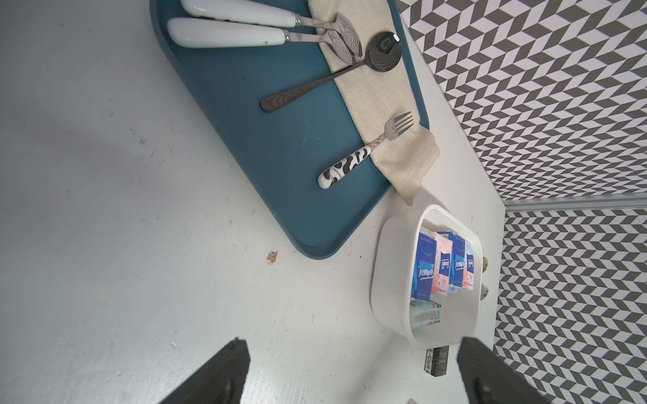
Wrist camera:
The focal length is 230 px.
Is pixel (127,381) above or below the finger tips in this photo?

In the photo, pixel (127,381) is below the finger tips.

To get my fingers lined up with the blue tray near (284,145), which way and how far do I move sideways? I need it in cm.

Close to 5.2 centimetres to the left.

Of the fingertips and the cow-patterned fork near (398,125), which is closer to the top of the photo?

The cow-patterned fork near (398,125) is nearer the top of the photo than the fingertips.

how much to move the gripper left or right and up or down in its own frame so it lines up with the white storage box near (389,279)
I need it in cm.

Move the gripper 6.2 centimetres to the right and 10.5 centimetres down.

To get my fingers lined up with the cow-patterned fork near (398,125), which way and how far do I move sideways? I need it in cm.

Close to 8.6 centimetres to the right.

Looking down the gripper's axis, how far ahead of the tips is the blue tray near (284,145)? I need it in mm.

About 159 millimetres, forward only.

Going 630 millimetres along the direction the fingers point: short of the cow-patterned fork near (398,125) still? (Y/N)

N

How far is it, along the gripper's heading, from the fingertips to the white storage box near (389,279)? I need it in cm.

Approximately 15.0 centimetres.

